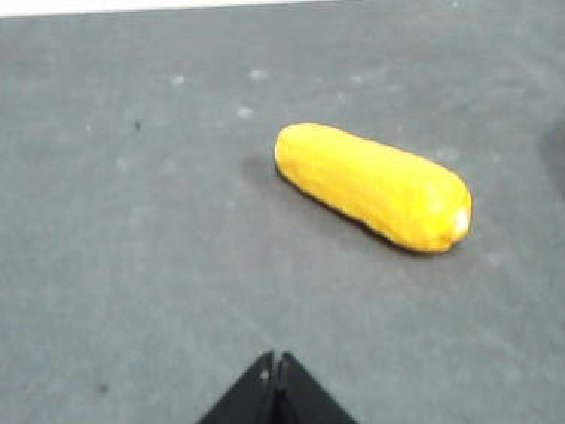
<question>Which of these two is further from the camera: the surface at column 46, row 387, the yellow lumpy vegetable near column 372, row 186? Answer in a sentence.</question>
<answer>Checking the surface at column 46, row 387 against the yellow lumpy vegetable near column 372, row 186, the farther from the camera turns out to be the yellow lumpy vegetable near column 372, row 186.</answer>
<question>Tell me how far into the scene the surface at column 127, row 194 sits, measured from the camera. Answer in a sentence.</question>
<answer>Seen from the camera, the surface at column 127, row 194 lies at a depth of 39.6 cm.</answer>
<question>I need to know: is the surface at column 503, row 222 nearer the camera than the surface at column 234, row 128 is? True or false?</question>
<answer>true</answer>
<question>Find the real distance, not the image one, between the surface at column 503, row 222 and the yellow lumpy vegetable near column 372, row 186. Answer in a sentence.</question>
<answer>The real-world distance between the surface at column 503, row 222 and the yellow lumpy vegetable near column 372, row 186 is approximately 7.9 cm.</answer>
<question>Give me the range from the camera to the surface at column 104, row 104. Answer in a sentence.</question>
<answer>The z-distance from the camera to the surface at column 104, row 104 is 50.3 cm.</answer>
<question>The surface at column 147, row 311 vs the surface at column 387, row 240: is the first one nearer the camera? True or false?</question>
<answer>true</answer>
